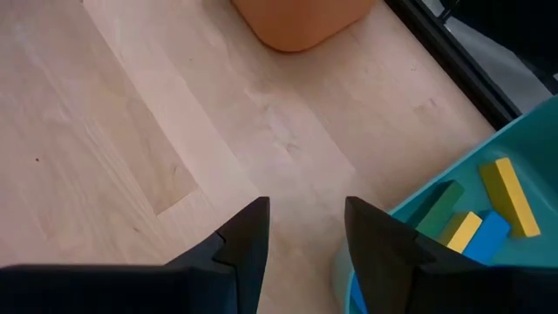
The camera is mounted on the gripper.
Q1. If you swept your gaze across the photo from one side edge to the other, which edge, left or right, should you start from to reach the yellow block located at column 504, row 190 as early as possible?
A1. right

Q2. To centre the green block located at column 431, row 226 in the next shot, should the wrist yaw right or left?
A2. right

